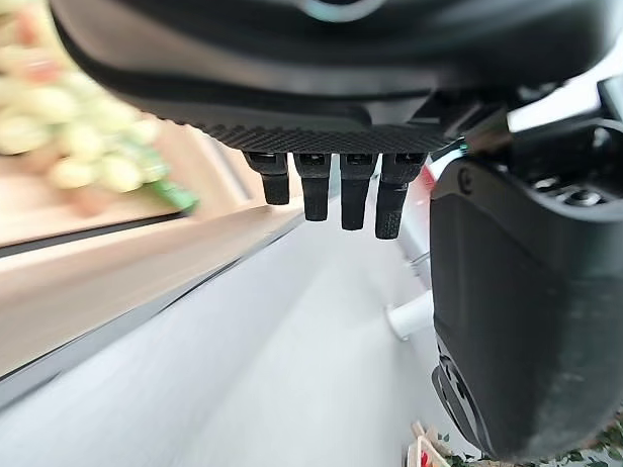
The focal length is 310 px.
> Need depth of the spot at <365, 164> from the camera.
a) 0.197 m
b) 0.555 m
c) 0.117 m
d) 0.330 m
c
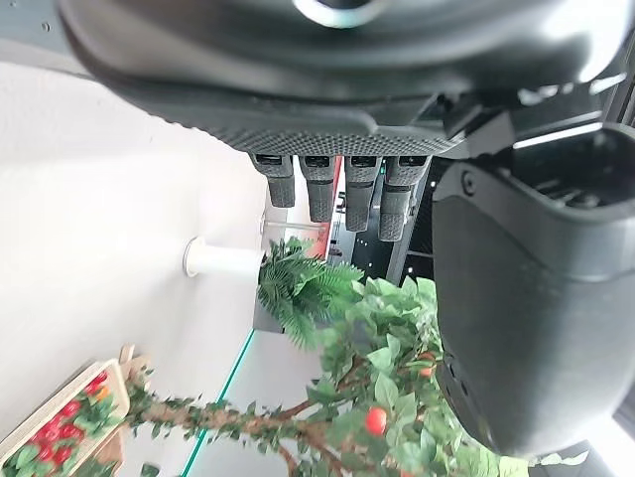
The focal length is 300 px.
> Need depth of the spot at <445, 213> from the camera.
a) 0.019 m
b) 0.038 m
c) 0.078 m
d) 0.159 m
c
